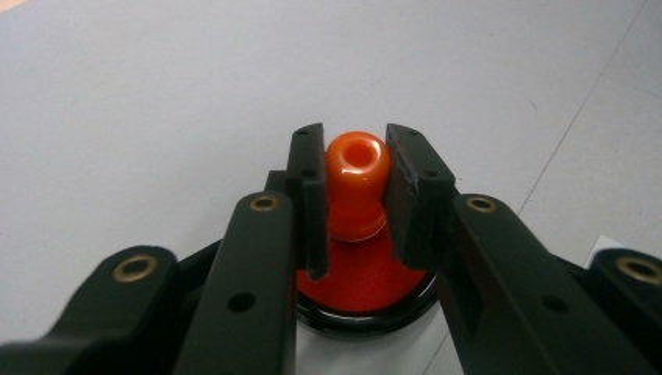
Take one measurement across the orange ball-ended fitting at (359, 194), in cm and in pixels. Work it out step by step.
Physical span ≈ 3.2 cm
Opposite edges: (359, 132), (359, 239)
Apparent span = 239 − 132 = 107 px
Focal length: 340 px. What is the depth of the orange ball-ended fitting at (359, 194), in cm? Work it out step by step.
Depth = focal length × physical span / apparent span = 340 × 3.2 / 107 = 10.2 cm
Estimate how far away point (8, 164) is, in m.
0.142
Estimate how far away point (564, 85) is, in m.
0.171
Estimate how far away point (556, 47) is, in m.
0.188
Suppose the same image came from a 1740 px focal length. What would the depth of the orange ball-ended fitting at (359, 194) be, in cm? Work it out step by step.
Depth = focal length × physical span / apparent span = 1740 × 3.2 / 107 = 52.0 cm
